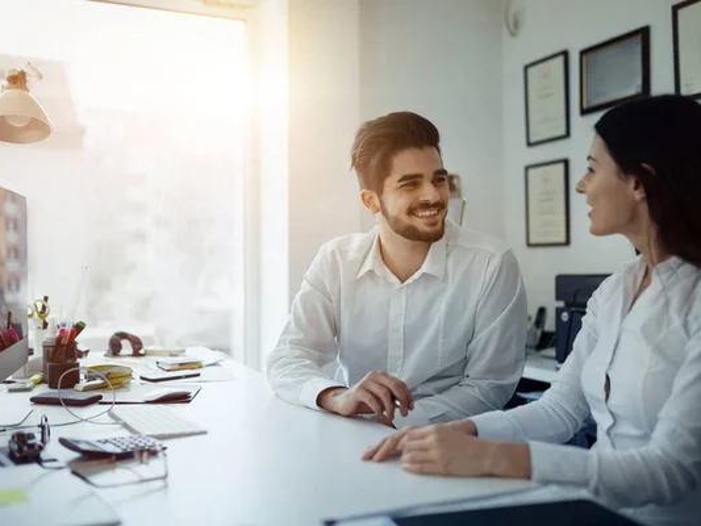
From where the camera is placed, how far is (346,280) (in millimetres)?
1994

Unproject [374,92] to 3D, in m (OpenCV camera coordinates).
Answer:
(0.11, -0.80, 3.21)

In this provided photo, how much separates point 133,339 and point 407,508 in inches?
71.6

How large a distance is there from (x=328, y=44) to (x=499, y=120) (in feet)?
3.24

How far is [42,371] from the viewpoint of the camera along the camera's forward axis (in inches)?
79.4

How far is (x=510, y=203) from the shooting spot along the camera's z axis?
11.2 feet

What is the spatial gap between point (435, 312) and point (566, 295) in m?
0.96

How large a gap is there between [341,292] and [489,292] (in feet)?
1.44

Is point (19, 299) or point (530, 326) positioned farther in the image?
point (530, 326)

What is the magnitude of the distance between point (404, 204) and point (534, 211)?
145 centimetres

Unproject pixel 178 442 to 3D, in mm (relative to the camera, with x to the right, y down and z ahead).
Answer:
(-317, 330, 1260)

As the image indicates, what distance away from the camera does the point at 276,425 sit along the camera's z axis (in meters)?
1.39

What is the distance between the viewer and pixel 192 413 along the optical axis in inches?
60.0

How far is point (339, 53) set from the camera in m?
3.04

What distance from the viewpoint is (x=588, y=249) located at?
292 cm

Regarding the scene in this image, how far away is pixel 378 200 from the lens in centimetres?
206

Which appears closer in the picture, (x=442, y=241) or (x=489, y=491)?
(x=489, y=491)

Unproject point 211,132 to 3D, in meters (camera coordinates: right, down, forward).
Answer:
(-0.67, -0.63, 3.28)

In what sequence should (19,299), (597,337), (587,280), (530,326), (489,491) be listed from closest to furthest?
(489,491)
(597,337)
(19,299)
(587,280)
(530,326)

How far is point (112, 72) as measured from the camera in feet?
10.2

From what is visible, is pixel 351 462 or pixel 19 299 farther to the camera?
pixel 19 299

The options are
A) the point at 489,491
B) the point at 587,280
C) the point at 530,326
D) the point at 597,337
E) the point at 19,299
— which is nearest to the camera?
the point at 489,491

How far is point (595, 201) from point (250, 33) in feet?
7.96
